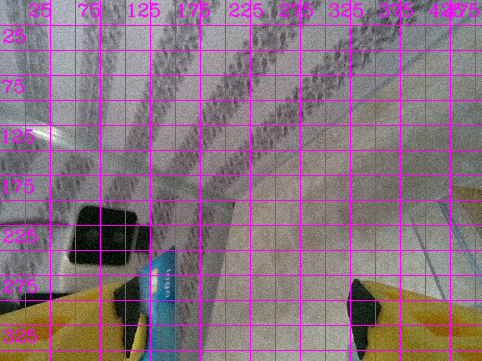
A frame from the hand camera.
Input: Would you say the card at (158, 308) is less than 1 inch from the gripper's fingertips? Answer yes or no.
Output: no
